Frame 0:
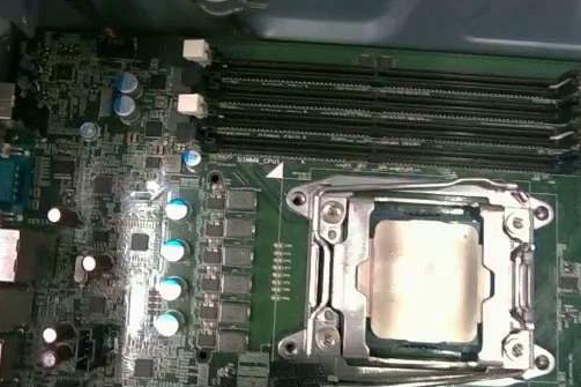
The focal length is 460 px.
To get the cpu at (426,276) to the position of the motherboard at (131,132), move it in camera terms 0.11 m left, 0.05 m up and 0.01 m forward.
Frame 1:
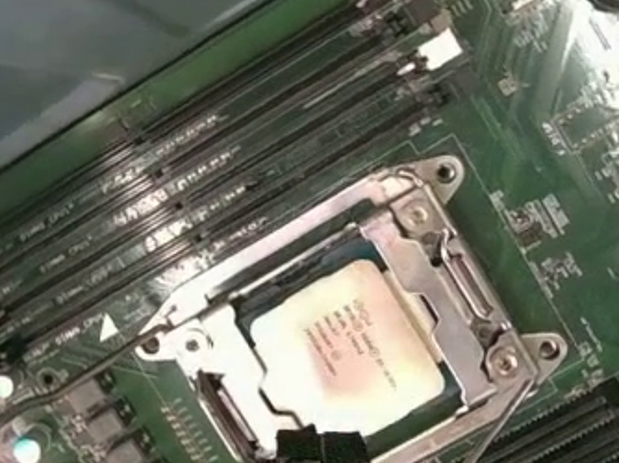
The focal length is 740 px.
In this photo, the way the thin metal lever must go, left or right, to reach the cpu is left.
